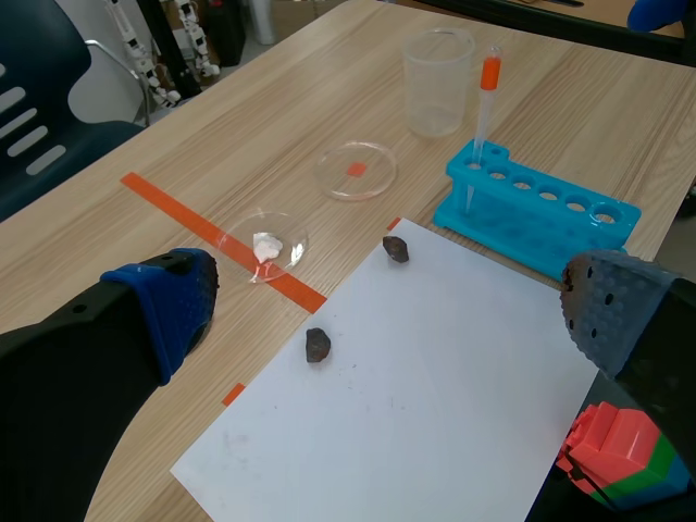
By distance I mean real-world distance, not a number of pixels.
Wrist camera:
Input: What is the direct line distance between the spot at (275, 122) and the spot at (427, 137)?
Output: About 198 mm
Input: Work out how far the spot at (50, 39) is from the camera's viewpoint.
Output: About 952 mm
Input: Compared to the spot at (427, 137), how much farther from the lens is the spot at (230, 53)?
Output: About 1571 mm
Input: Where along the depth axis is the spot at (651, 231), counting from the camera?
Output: About 389 mm
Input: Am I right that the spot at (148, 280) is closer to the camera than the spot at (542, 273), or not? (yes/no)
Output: Yes
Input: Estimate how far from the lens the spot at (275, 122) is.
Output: About 554 mm
